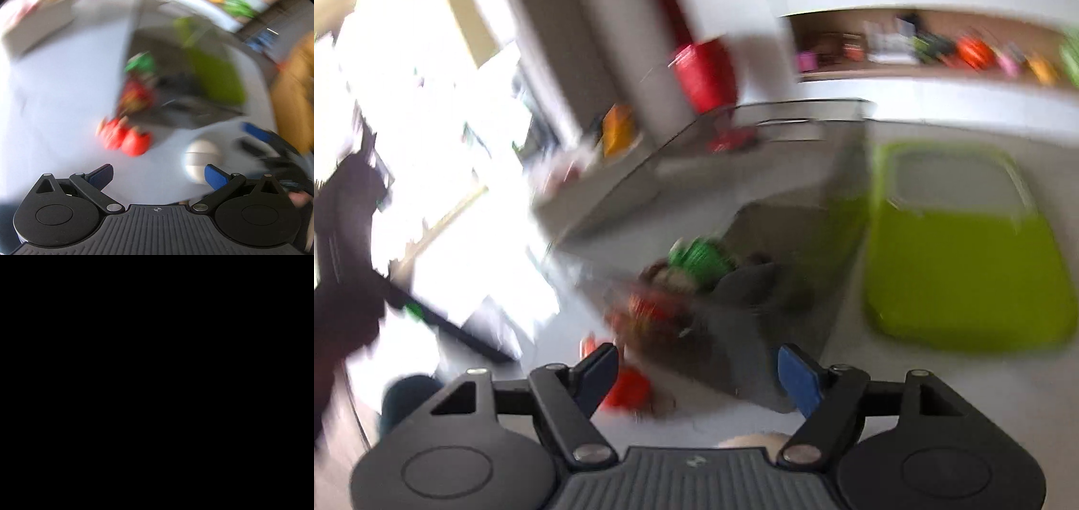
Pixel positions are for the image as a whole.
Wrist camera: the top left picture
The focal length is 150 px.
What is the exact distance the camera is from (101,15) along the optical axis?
331 mm

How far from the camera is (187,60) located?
40.4cm

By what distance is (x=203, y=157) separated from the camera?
299 mm

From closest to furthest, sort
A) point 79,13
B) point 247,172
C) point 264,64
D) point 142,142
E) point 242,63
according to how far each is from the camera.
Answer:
point 142,142
point 79,13
point 247,172
point 242,63
point 264,64

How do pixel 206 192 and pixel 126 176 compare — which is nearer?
pixel 126 176

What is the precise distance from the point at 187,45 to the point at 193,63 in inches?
3.03

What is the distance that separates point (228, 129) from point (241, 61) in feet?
1.44

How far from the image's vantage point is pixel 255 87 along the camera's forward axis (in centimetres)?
57.9

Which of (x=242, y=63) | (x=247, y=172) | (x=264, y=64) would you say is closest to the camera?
(x=247, y=172)

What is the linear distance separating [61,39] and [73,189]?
0.38 m

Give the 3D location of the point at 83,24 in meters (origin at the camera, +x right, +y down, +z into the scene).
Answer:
(-0.209, -0.296, 0.300)

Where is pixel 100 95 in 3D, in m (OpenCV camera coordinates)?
(-0.116, -0.068, 0.282)

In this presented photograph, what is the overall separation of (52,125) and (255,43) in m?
2.73

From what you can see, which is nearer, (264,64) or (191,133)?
(191,133)

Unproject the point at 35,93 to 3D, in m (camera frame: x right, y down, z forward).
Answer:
(-0.252, -0.073, 0.223)

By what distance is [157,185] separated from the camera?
0.28 m

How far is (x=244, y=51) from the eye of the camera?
1559 millimetres

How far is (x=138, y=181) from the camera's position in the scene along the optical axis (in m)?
0.27

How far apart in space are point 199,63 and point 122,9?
321 mm

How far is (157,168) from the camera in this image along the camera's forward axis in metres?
0.29

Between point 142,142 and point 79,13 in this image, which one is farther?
point 79,13

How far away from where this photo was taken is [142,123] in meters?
0.30

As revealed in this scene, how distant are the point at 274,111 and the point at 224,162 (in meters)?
0.82
